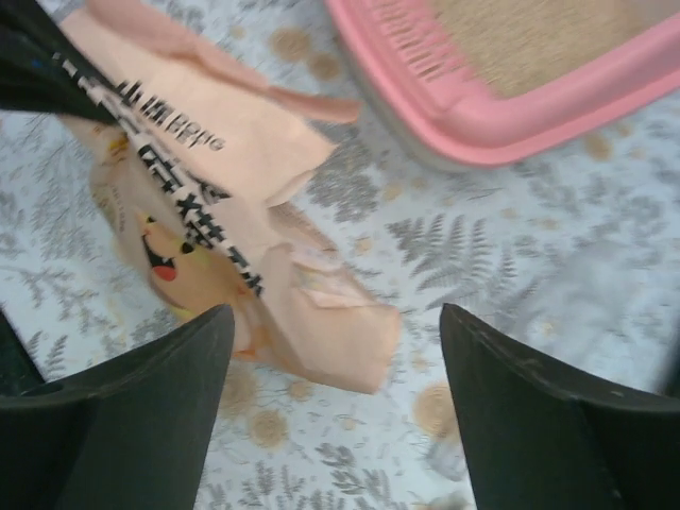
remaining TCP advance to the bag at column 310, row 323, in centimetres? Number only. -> 2.7
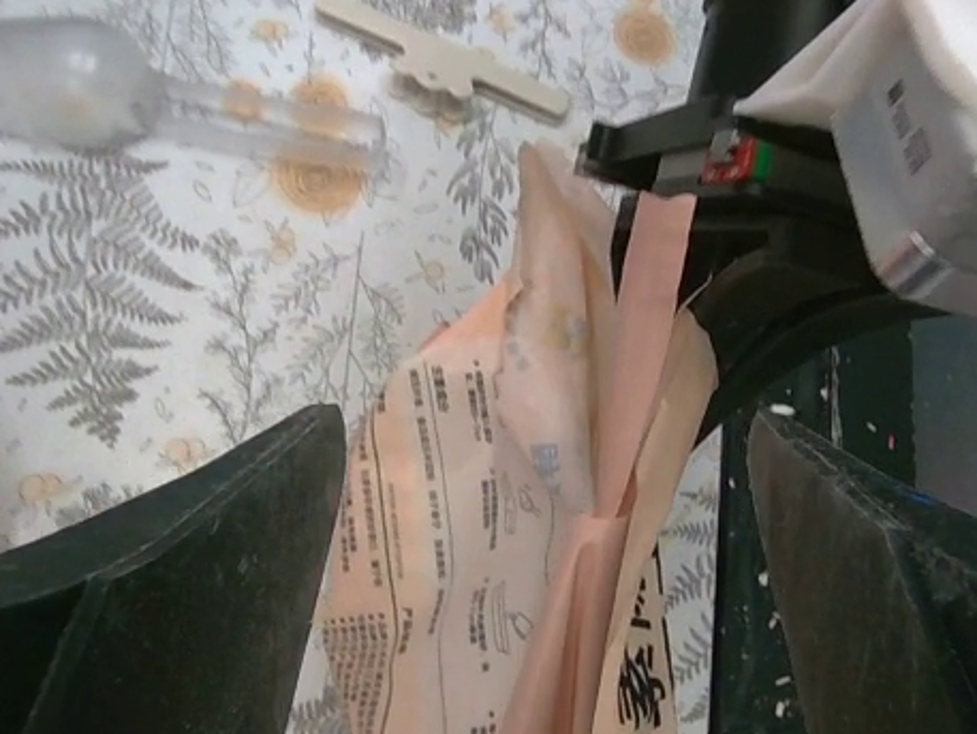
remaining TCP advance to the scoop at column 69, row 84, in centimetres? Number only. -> 24.8
